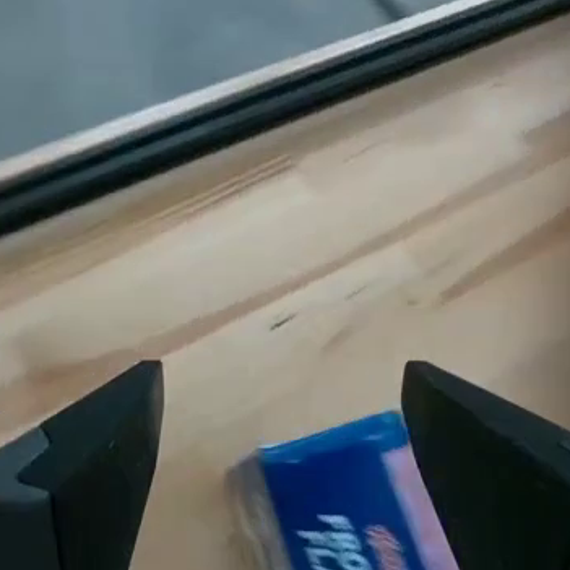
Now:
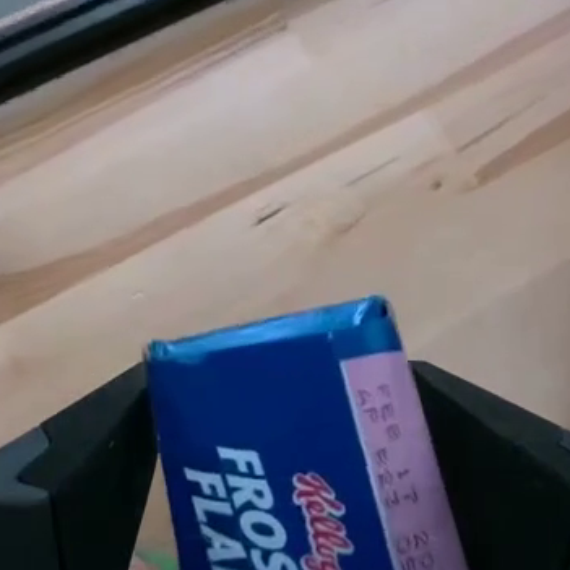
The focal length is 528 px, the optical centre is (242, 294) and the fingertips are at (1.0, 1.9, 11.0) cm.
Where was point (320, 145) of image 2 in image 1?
[323, 265]
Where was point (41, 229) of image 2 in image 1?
[95, 325]
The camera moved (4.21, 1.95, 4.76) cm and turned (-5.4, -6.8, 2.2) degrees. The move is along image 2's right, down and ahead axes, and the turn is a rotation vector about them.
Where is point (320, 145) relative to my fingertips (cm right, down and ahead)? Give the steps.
Same point in image 1: (323, 265)
Lens distortion: small
With the camera's turn undone = (323, 265) rotated by (5.4, 6.8, -2.2) degrees = (388, 209)
Shift in x = 388 - 320 = 68 px
Pixels from centre = 388 - 242 = 146 px
Depth = (focal length * move right - pixels from centre * move ahead) / shift = (528 * 4.21 - 146 * 4.76) / 68 = (2222.88 - 694.96) / 68 = 1527.92 / 68 = 22.5 cm
Right of the camera = (x - centre x) * depth / focal length = (320 - 242) * 22.5 / 528 = 3.3 cm
Down from the camera = (y - centre y) * depth / focal length = (145 - 294) * 22.5 / 528 = -6.3 cm
From the fingertips = (right, down, depth) - fingertips = (3.3, -6.3, 22.5) - (1.0, 1.9, 11.0) = (2.3, -8.2, 11.5) cm
Between the fingers? no
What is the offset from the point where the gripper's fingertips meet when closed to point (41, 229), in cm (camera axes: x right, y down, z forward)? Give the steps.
Same point in image 1: (95, 325)
Lens distortion: small
With the camera's turn undone = (95, 325) rotated by (5.4, 6.8, -2.2) degrees = (161, 279)
Shift in x = 161 - 41 = 120 px
Pixels from centre = 161 - 242 = -81 px
Depth = (focal length * move right - pixels from centre * move ahead) / shift = (528 * 4.21 - (-81) * 4.76) / 120 = (2222.88 - (-385.56)) / 120 = 2608.44 / 120 = 21.7 cm
Right of the camera = (x - centre x) * depth / focal length = (41 - 242) * 21.7 / 528 = -8.3 cm
Down from the camera = (y - centre y) * depth / focal length = (229 - 294) * 21.7 / 528 = -2.7 cm
From the fingertips = (right, down, depth) - fingertips = (-8.3, -2.7, 21.7) - (1.0, 1.9, 11.0) = (-9.3, -4.6, 10.7) cm
Between the fingers? no
